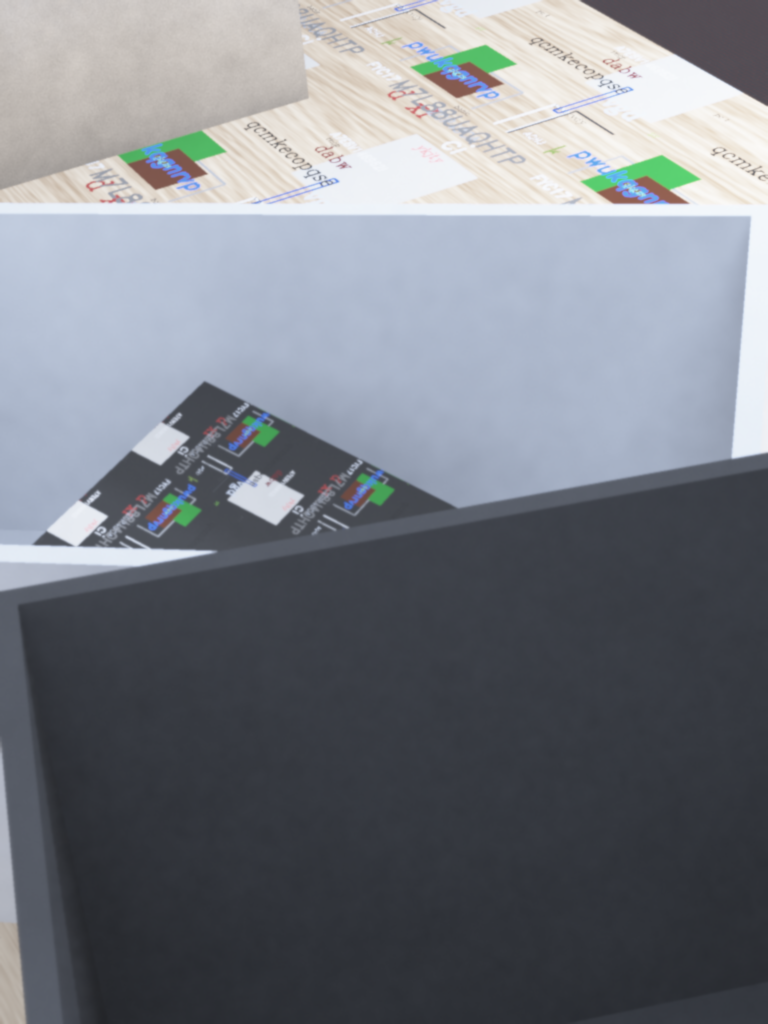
How far away does pixel (53, 519) sit from the point where this was shot? Answer: Around 1.08 m.
Next, the distance between pixel (357, 313) and pixel (568, 195). Answer: 0.38 m
What's the distance to pixel (645, 201) from the camera position? Answer: About 1.31 m from the camera.
Relative to the camera, is pixel (312, 311) farther off than pixel (568, 195)? Return a boolean. Answer: false
Need depth of pixel (357, 313) from the camera. Answer: Looks like 0.98 m.
Find the distance between pixel (53, 519) and pixel (146, 19). Answer: They're about 0.43 m apart.
